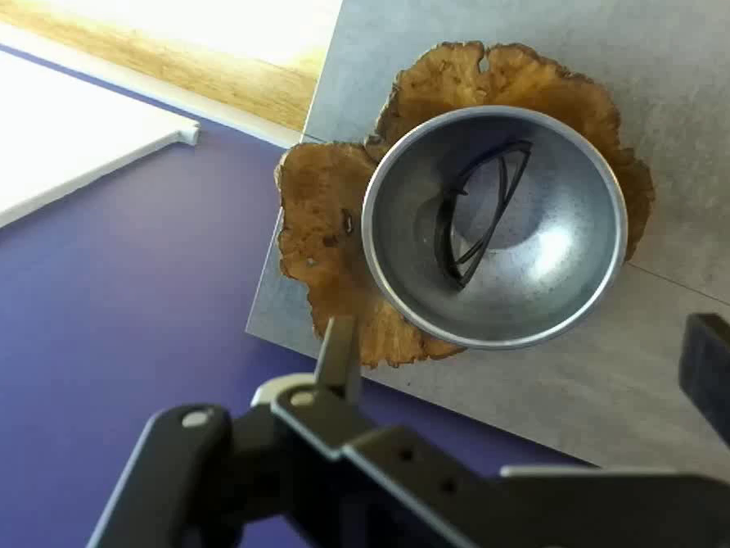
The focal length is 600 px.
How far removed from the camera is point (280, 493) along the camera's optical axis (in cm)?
11.8

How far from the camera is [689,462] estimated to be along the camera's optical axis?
1.988 ft

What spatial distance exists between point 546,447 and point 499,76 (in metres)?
0.402

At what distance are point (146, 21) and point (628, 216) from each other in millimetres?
1402

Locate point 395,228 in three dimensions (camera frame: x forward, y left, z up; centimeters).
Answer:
(49.0, -2.6, 3.8)

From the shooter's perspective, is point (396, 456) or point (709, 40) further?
point (709, 40)

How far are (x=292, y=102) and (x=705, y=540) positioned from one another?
1.524 metres

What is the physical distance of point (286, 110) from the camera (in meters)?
1.524

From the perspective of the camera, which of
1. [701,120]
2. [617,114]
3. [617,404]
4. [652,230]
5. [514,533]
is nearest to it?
[514,533]

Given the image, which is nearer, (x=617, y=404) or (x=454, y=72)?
(x=454, y=72)

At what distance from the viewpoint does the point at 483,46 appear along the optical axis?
43.2cm

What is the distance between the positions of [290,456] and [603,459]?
60.3 centimetres

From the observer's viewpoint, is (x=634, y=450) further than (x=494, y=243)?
Yes

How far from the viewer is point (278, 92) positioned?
1510 millimetres

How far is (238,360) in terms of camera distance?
623mm

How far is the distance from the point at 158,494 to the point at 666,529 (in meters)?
0.074

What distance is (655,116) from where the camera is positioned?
466 mm

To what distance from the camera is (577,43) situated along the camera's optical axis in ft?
1.497

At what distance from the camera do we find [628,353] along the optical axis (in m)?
0.564

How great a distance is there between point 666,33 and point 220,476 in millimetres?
472

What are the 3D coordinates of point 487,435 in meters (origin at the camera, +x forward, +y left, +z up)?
(0.636, -0.132, -0.173)

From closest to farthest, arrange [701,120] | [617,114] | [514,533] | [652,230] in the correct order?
[514,533], [617,114], [701,120], [652,230]

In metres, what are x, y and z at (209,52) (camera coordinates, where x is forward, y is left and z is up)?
(1.505, 0.378, 0.544)
